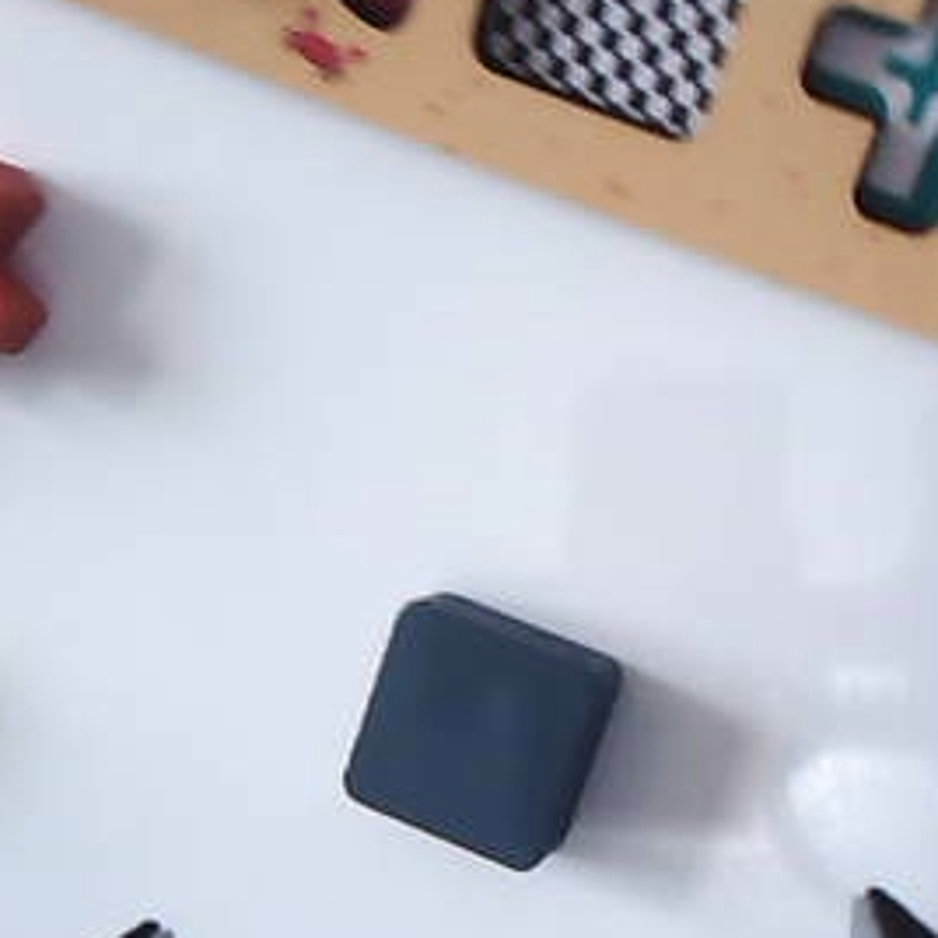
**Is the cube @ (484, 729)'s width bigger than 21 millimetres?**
Yep

